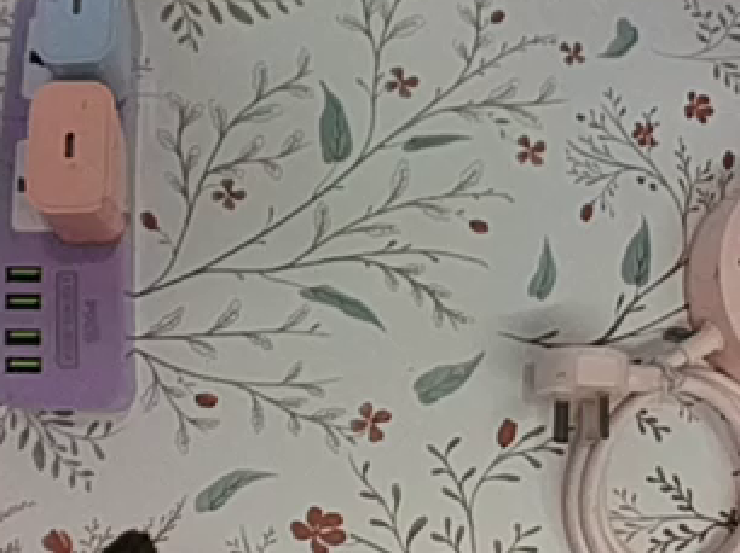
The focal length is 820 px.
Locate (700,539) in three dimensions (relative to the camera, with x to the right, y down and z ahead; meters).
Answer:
(0.139, 0.118, 0.328)

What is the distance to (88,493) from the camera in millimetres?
291

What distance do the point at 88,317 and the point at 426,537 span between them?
149mm

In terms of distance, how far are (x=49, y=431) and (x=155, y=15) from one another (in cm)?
17.3

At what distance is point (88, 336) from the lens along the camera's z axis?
0.272 metres

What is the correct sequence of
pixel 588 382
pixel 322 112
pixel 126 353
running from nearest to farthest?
pixel 126 353, pixel 588 382, pixel 322 112

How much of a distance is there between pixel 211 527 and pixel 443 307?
124 millimetres

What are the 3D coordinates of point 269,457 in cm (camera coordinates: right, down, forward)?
(-3.8, 6.8, 30.5)

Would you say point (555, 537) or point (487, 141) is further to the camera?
point (487, 141)

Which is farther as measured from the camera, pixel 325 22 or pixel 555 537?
pixel 325 22

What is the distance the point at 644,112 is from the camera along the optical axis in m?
0.359

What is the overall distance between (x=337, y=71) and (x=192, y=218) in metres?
0.087

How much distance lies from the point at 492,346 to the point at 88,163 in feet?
0.562

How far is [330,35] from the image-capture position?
13.36 inches

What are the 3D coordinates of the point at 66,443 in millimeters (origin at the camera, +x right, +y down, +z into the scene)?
(-113, 64, 293)

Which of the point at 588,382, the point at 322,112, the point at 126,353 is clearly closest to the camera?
the point at 126,353

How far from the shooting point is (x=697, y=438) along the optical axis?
0.335m

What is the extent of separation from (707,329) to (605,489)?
0.080 metres

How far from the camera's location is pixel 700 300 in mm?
332

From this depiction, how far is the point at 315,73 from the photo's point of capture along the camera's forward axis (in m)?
0.335

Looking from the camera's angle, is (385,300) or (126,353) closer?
(126,353)

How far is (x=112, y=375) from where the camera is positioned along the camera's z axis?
271 millimetres

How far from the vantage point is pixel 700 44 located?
373 millimetres
